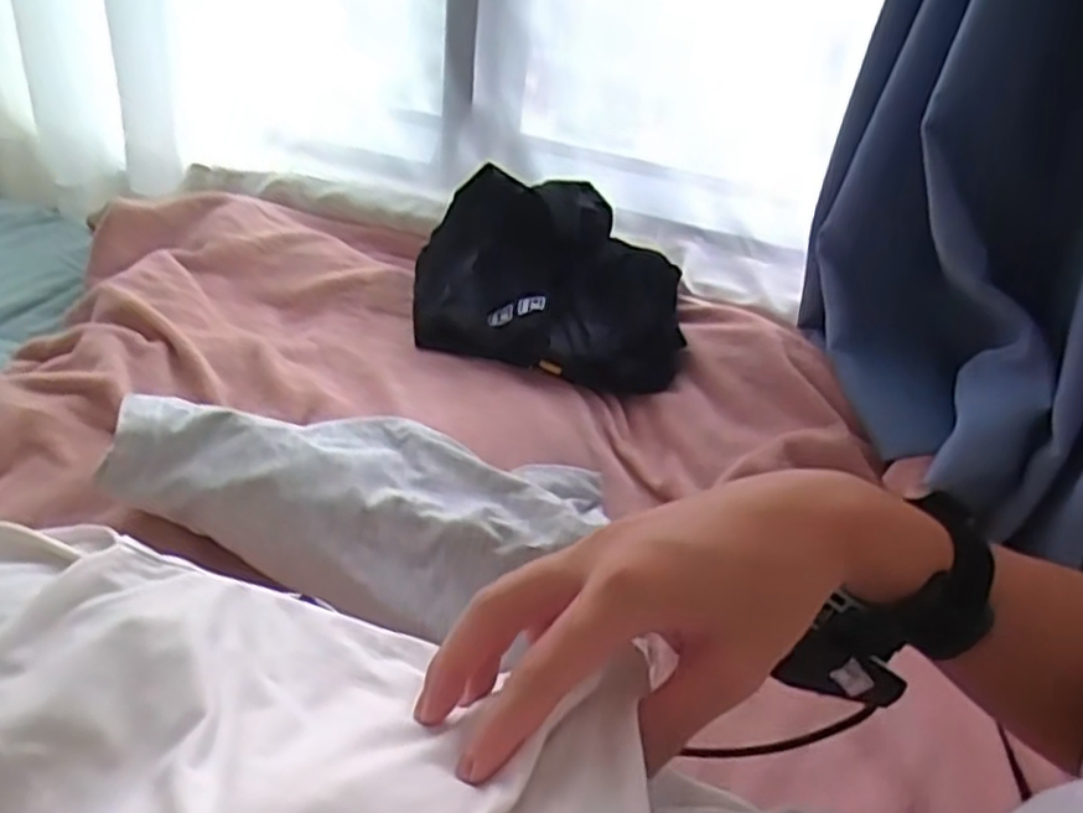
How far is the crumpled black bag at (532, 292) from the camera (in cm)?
82.2
